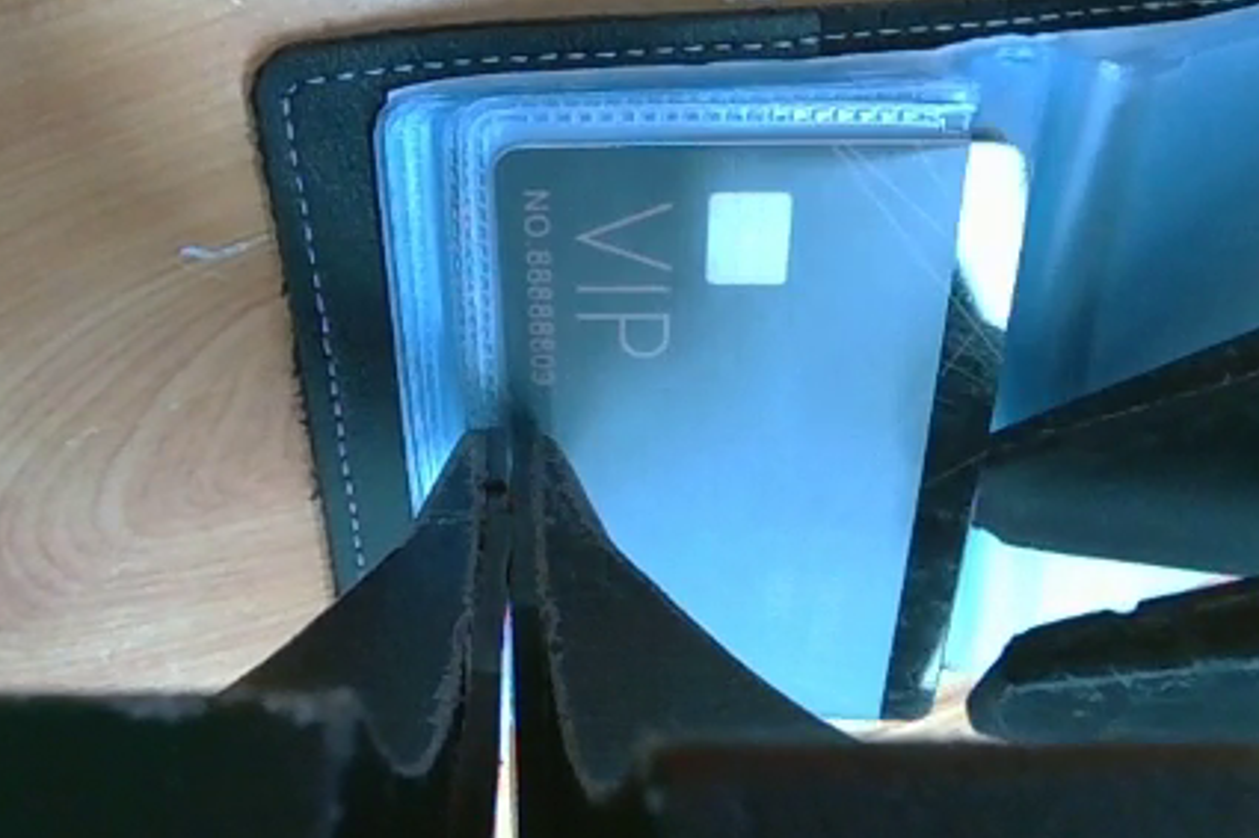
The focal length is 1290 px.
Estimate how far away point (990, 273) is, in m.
0.139
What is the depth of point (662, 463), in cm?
14.8
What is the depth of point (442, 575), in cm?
9.9
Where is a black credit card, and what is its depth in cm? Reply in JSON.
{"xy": [736, 300], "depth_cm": 13.9}
